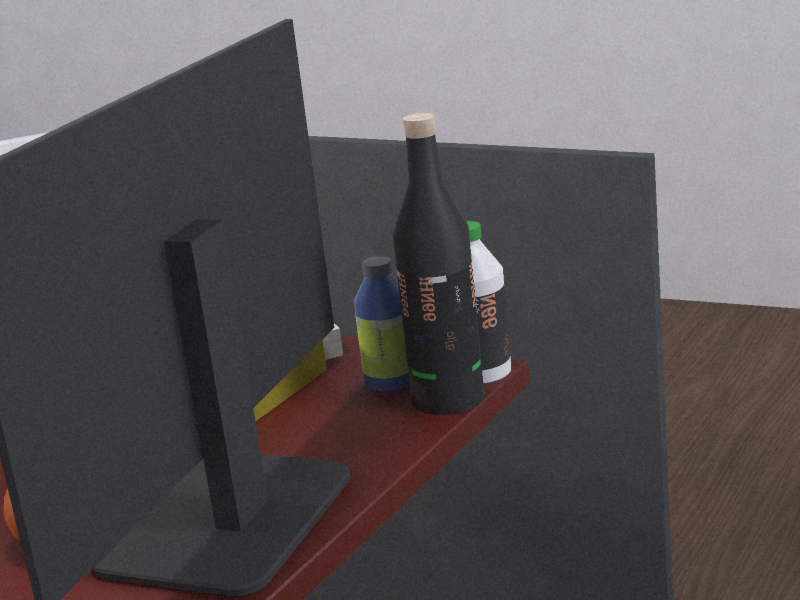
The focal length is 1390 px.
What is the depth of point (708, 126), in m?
3.732
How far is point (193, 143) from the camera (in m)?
1.166
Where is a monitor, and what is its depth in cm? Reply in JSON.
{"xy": [163, 329], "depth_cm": 113.3}
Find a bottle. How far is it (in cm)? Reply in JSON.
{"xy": [436, 283], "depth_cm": 135.4}
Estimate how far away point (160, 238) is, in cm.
112.3
